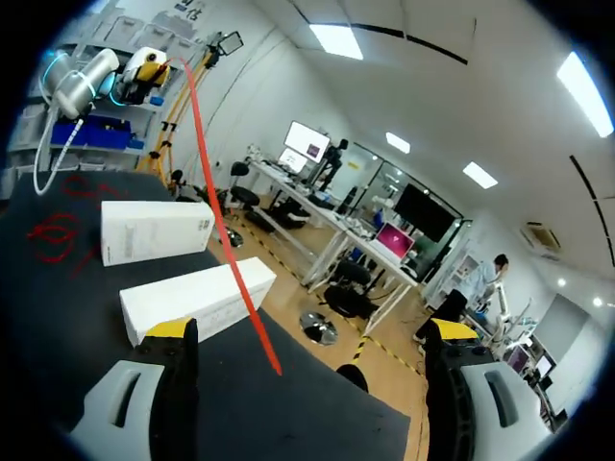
Q: In this picture, how far from the camera is the spot at pixel (344, 96) in feet?
A: 11.2ft
Q: I want to know how far the spot at pixel (405, 359) is from the spot at pixel (229, 155). (in feet)
A: 11.8ft
Q: Where along the depth axis is the spot at pixel (229, 155), counting from the camera in feet?
A: 8.9ft
Q: Checking: how far is the spot at pixel (159, 114) from my camera right now in feet?
A: 4.3ft
Q: I'd like to know the distance between the spot at pixel (459, 319) and the spot at pixel (344, 96). (in feet)
A: 14.3ft
Q: Find the distance between the spot at pixel (459, 319) and the camera. (in feet)
A: 6.2ft
Q: Check whether the spot at pixel (405, 359) lies at a greater depth than the spot at pixel (309, 157). Return a boolean.
A: false
